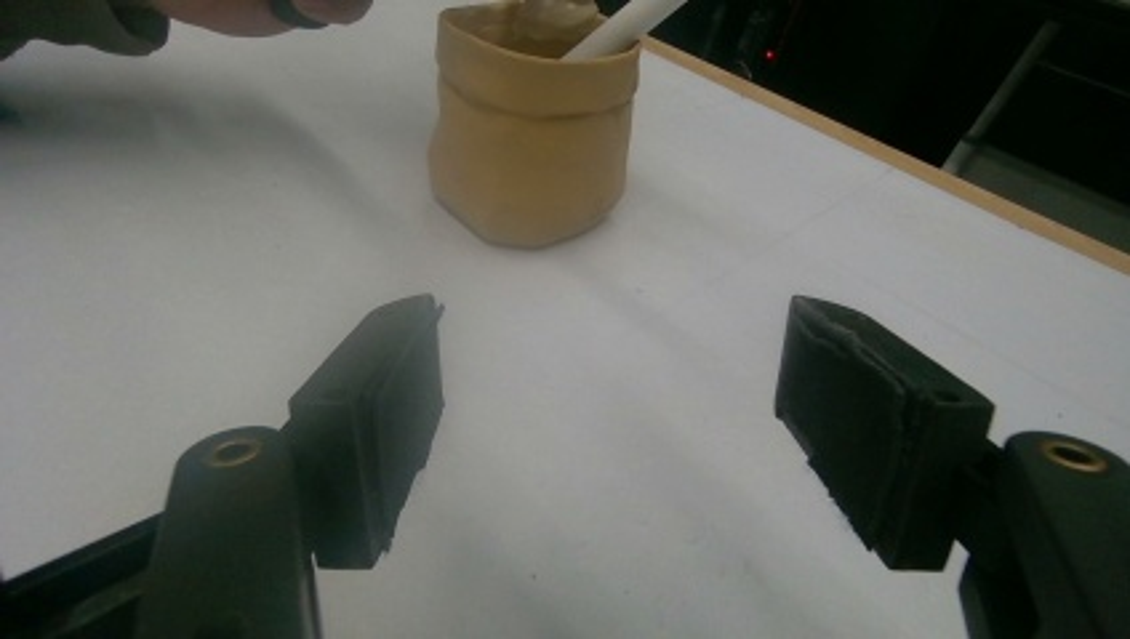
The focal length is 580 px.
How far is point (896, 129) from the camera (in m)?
1.492
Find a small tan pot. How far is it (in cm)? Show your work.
Position in the image: (529, 153)
Edges: (441, 116), (626, 138)
Size in the image = √((626 - 441)² + (138 - 116)²) = 186 px
Actual size ≈ 7.2 cm
Depth = focal length × actual size / size in the image = 580 × 7.2 / 186 = 22.5 cm
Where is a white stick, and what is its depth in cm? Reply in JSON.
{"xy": [622, 35], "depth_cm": 21.0}
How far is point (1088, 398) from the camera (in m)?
0.232
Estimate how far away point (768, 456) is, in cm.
18.2
